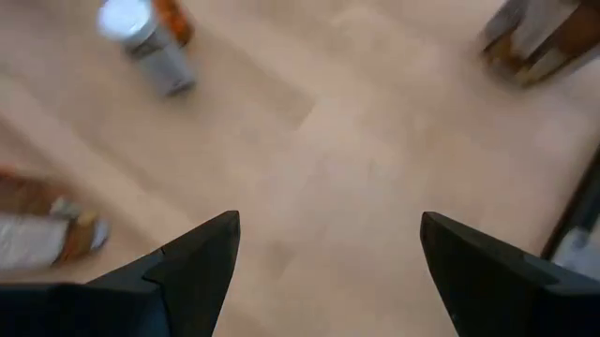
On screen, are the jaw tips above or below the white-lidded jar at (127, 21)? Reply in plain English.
The jaw tips appear below the white-lidded jar at (127, 21) in the image.

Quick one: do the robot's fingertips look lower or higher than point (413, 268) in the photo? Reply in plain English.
In the photo, the robot's fingertips appear higher than point (413, 268).

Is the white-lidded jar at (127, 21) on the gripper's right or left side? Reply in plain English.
To reach the white-lidded jar at (127, 21), the hand has to go left.

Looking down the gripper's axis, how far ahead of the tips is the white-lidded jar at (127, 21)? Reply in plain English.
The white-lidded jar at (127, 21) lies ahead of the gripper tips, along the gripper axis, by 0.208 metres.

